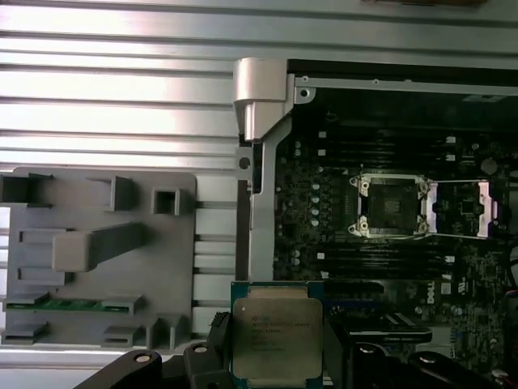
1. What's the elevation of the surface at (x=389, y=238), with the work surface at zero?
Approx. 19 millimetres.
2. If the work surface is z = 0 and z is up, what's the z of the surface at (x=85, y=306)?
Approx. 21 millimetres.
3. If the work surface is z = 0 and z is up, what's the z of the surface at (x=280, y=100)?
Approx. 168 millimetres.
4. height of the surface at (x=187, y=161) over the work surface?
Approx. 0 millimetres.
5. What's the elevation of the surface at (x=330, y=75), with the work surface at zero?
Approx. 169 millimetres.
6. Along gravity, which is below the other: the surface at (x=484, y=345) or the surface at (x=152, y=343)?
The surface at (x=484, y=345).
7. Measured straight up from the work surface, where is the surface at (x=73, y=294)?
Approx. 0 millimetres.
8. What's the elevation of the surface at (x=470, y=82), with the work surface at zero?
Approx. 169 millimetres.
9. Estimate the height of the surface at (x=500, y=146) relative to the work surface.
Approx. 19 millimetres.
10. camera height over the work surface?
Approx. 388 millimetres.
